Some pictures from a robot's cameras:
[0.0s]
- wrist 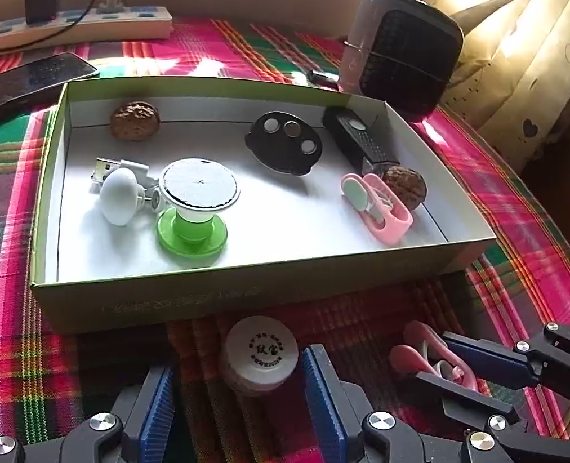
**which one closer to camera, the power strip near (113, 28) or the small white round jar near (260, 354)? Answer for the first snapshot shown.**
the small white round jar

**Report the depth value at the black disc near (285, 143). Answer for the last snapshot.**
8.3 inches

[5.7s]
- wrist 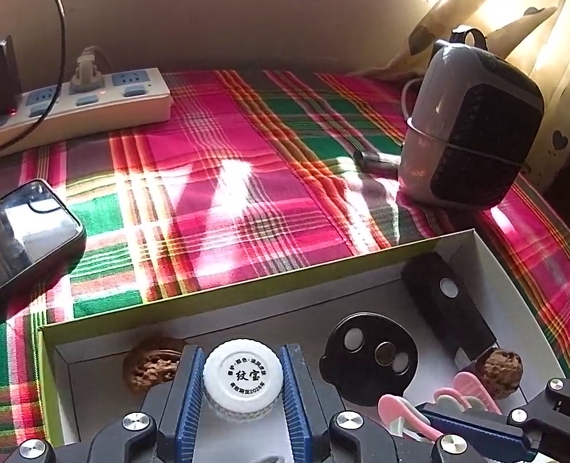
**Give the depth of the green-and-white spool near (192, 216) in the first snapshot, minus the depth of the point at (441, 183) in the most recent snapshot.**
-4.2 inches

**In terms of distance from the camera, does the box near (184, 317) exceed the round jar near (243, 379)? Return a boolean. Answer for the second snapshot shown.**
true

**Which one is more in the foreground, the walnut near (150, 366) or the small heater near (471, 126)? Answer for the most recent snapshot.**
the walnut

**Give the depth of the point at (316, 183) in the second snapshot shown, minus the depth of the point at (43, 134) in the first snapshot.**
3.0 inches

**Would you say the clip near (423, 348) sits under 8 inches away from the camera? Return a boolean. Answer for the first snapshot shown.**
true

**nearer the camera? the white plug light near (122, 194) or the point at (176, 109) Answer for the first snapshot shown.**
the white plug light near (122, 194)

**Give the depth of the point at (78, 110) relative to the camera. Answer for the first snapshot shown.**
7.1 inches

